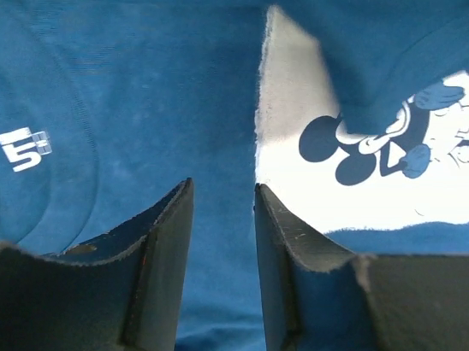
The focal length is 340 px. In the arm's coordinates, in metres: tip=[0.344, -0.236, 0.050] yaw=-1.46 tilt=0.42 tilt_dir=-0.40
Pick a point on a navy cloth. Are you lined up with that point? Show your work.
Navy cloth: pixel (113, 54)
Spot straight below the gripper: (212, 153)
Error right in the picture: about -0.042 m
Error up in the picture: about 0.055 m
Picture right, in the arm's axes = (cos(yaw), sin(yaw)) = (cos(-1.46), sin(-1.46)) = (0.111, -0.994)
Picture up, in the arm's axes = (-sin(yaw), cos(yaw)) = (0.994, 0.111)
Move = error right * picture right + error up * picture up = -0.042 * (0.111, -0.994) + 0.055 * (0.994, 0.111) = (0.050, 0.048) m
New position = tip + move = (0.344, -0.236) + (0.050, 0.048) = (0.394, -0.188) m
Distance to move = sqrt(0.050^2 + 0.048^2) = 0.069 m
Lined up (within 0.02 m)? 0.069 >= 0.02, so no
